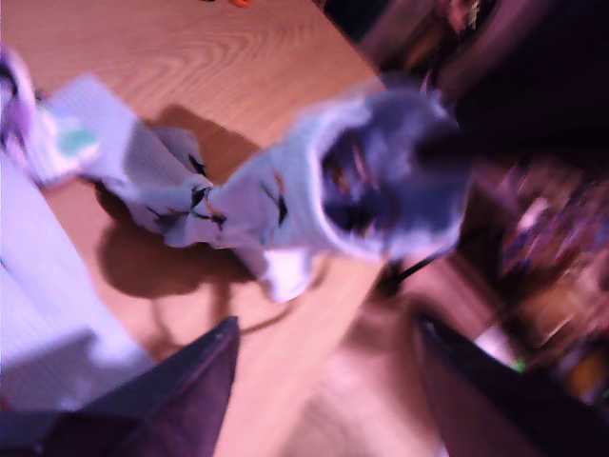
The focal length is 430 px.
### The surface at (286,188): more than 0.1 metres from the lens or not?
yes

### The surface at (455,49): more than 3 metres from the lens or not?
no

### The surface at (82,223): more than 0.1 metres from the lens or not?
yes

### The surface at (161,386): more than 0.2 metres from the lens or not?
no

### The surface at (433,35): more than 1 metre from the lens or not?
yes

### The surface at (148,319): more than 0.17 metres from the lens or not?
yes

